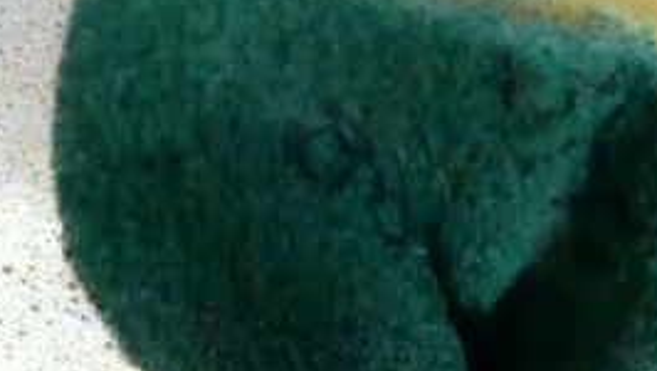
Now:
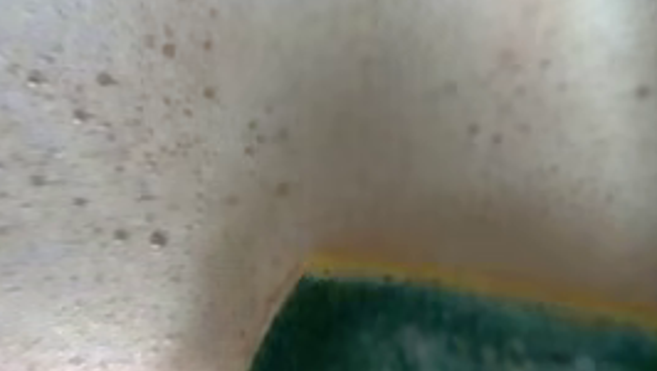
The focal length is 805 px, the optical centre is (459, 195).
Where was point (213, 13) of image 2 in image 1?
out of view
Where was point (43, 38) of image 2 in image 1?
out of view
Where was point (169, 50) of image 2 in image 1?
out of view
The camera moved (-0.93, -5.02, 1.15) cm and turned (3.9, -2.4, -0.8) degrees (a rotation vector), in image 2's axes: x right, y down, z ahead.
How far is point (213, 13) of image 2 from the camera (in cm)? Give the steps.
In image 1: out of view, so can't triangulate
Estimated depth: about 12.0 cm
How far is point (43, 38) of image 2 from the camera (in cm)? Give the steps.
In image 1: out of view, so can't triangulate
Estimated depth: about 11.9 cm
